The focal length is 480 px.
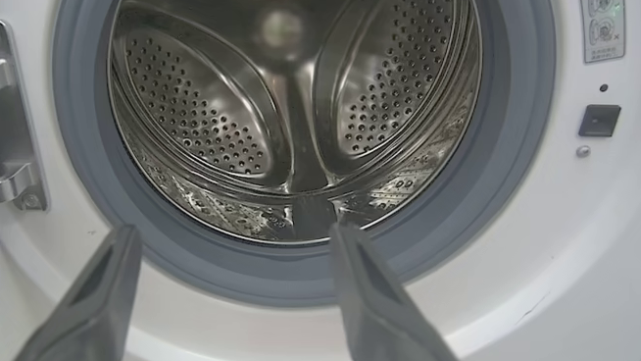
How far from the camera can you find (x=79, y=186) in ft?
1.166

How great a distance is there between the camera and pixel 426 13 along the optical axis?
2.343 ft

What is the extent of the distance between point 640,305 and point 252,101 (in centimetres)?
51.8

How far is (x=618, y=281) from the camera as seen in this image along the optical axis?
0.400 meters

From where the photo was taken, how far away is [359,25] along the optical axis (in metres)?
0.702

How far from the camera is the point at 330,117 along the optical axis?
0.747 m

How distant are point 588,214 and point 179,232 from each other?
0.320 m

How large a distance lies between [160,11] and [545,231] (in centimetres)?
55.0

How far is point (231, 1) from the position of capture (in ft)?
2.157

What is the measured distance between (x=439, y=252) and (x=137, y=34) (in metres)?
0.520

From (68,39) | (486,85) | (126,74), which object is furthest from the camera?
(126,74)

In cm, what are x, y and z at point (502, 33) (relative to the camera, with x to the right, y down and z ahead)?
(11.7, -9.5, 34.2)

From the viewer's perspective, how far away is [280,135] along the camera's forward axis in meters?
0.747

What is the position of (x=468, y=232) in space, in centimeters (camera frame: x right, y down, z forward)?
(11.3, 4.1, 39.2)

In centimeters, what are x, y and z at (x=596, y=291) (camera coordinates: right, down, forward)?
(21.3, 8.8, 40.3)

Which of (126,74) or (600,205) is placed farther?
(126,74)

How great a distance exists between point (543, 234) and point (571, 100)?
0.107 metres

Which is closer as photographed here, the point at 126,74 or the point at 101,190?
the point at 101,190

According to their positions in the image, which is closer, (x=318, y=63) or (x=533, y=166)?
(x=533, y=166)

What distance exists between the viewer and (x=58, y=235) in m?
0.369

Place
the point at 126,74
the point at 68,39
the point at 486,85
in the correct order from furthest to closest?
the point at 126,74, the point at 486,85, the point at 68,39

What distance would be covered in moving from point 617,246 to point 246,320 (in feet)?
0.967

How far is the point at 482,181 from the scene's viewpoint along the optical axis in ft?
1.240
